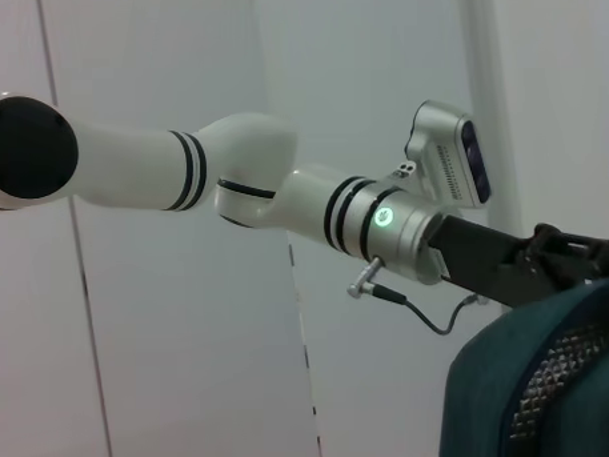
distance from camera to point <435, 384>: 155.5 centimetres
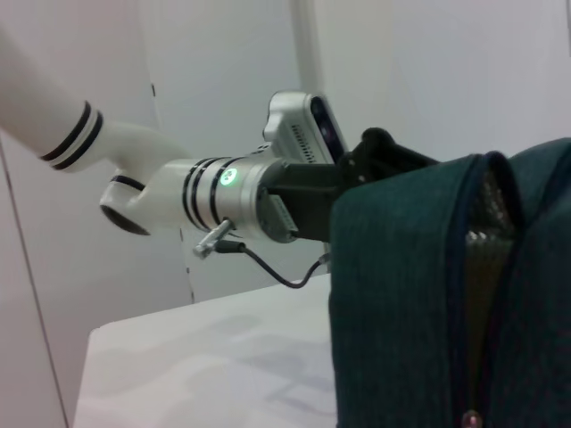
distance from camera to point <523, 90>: 66.9 centimetres
